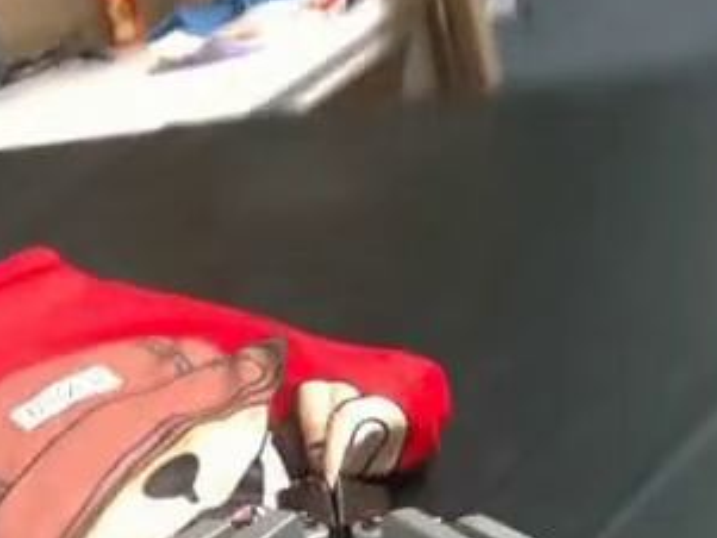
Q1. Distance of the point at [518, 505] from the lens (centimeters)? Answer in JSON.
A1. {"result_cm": 24.4}

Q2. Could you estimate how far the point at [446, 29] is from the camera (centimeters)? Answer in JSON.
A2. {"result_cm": 118.6}

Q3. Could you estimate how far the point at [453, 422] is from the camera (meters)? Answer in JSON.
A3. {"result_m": 0.267}

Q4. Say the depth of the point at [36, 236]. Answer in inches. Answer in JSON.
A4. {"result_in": 22.4}

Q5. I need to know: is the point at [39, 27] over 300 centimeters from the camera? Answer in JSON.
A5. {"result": false}

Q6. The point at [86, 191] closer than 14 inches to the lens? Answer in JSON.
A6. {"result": false}

